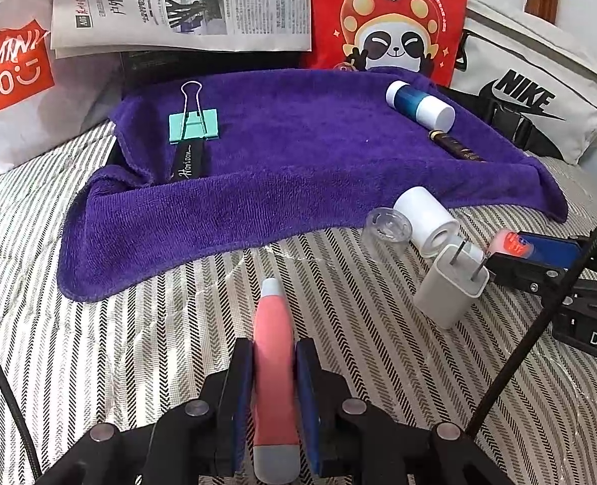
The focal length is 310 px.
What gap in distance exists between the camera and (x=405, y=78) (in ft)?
1.07

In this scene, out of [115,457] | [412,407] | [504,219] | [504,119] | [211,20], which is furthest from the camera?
[504,119]

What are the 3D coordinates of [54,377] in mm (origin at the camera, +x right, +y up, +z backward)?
(-114, -61, -101)

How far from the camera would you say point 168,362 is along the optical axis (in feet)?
0.38

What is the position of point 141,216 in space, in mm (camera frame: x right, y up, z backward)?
(-76, 14, -136)

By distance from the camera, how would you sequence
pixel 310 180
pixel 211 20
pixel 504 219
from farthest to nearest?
pixel 211 20
pixel 504 219
pixel 310 180

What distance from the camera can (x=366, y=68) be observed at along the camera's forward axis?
1.105ft

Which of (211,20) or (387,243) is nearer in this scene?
(387,243)

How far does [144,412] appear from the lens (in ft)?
0.32

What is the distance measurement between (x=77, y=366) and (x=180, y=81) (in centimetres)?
27.9

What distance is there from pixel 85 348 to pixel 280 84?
11.74 inches

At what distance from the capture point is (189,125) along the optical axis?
0.768 ft

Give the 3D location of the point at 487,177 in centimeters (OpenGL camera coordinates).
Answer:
(13.6, 4.9, -18.9)

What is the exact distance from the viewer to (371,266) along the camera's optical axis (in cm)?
16.2

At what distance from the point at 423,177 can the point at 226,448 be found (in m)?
0.17

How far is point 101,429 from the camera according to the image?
5.7 centimetres

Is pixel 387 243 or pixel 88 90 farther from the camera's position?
pixel 88 90

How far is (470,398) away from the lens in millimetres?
111

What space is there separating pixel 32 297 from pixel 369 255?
0.20m

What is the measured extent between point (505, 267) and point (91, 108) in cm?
40.3

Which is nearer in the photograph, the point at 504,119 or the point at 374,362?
the point at 374,362

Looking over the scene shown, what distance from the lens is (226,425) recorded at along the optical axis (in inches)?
2.69

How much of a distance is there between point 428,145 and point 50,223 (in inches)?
12.79
